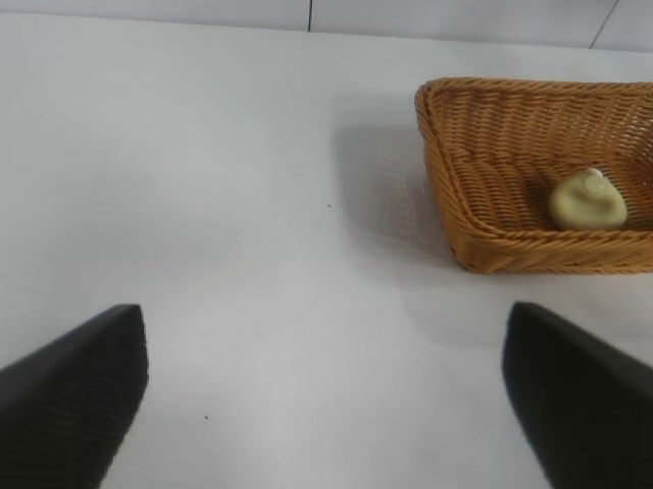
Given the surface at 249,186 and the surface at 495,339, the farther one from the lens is the surface at 249,186.
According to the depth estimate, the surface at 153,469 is 0.326 metres from the camera.
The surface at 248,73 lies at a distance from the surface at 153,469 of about 0.438 metres.
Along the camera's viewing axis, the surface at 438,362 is 0.395 metres out.
